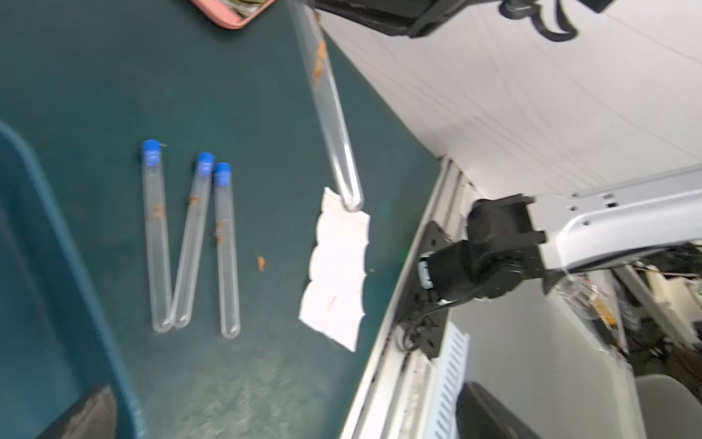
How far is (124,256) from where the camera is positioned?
0.259m

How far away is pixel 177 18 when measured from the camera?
1.324ft

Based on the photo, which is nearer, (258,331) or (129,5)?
(258,331)

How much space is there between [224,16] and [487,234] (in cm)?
40.7

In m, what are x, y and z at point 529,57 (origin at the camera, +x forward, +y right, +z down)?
(0.623, 0.273, -0.240)

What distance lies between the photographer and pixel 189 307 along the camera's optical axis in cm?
27.9

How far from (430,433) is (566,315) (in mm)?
494

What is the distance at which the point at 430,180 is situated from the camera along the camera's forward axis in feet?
2.164

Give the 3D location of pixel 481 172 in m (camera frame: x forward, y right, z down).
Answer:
(0.754, 0.240, -0.087)

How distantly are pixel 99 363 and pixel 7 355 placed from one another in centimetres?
6.5

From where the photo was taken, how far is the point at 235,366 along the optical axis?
0.289 meters

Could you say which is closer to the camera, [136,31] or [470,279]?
[136,31]

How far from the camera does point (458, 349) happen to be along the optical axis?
19.73 inches

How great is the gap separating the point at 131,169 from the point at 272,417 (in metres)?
0.230

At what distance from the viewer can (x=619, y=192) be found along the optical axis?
385 mm

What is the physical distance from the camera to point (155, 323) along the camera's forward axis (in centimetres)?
25.8

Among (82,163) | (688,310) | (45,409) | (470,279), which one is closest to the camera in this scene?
(45,409)

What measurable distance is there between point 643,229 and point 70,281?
0.464 m

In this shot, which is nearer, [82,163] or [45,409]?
[45,409]

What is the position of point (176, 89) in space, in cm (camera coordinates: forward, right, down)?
(35.9, -18.8, -13.1)

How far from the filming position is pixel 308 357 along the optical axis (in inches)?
13.50

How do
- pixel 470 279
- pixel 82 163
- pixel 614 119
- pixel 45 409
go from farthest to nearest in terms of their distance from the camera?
pixel 614 119 > pixel 470 279 > pixel 82 163 > pixel 45 409

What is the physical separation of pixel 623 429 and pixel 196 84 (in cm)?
86.2
